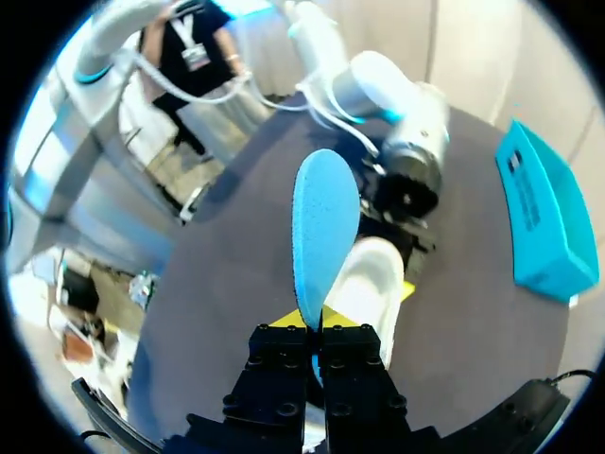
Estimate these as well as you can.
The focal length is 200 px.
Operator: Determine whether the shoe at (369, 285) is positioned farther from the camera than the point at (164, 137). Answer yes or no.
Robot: no
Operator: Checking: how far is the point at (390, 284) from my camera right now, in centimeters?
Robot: 16.2cm
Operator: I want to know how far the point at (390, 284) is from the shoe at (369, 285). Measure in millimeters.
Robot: 20mm
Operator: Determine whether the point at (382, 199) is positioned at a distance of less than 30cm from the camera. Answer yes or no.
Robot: yes
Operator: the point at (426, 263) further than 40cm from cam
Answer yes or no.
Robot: no
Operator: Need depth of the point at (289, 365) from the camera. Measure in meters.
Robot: 0.068m
